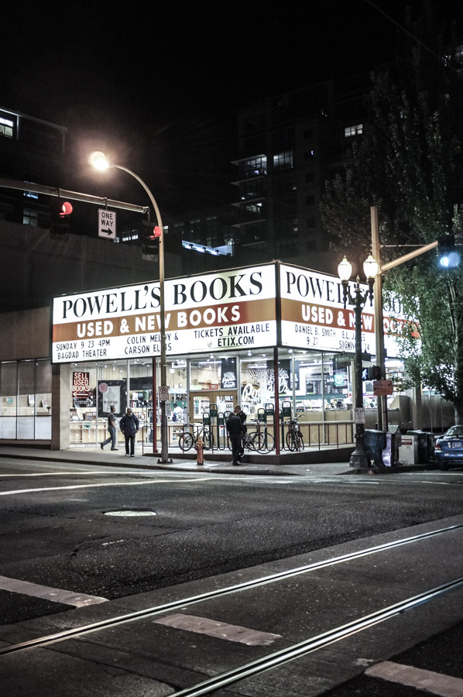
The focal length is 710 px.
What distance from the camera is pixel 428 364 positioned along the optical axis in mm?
29531

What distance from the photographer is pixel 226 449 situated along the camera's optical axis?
27.9 m

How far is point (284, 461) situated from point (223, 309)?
239 inches

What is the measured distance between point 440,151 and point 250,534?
24.2 m

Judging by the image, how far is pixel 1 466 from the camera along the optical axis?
23.0 metres

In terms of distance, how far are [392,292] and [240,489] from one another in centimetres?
1782

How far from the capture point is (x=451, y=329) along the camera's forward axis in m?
29.9

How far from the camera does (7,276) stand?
37594 millimetres

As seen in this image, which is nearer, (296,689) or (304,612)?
(296,689)

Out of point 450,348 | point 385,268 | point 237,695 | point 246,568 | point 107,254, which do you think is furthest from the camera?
point 107,254

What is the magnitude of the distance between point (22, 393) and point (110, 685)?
30.3 metres

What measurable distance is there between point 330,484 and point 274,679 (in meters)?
12.9

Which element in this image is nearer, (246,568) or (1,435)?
(246,568)

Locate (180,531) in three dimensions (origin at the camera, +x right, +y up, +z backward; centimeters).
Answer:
(-74, -262, -1023)

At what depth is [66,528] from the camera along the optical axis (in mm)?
10414

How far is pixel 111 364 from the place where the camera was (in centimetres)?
3259

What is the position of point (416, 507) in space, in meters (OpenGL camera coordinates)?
(3.28, -2.81, -12.62)

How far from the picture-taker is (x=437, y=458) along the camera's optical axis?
23.9 m

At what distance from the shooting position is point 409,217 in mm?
30906

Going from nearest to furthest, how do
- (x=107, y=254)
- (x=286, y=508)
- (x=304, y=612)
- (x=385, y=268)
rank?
(x=304, y=612)
(x=286, y=508)
(x=385, y=268)
(x=107, y=254)

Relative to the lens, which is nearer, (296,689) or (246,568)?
(296,689)

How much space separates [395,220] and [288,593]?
90.2ft

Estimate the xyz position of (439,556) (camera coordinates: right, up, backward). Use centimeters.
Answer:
(247, -247, -849)
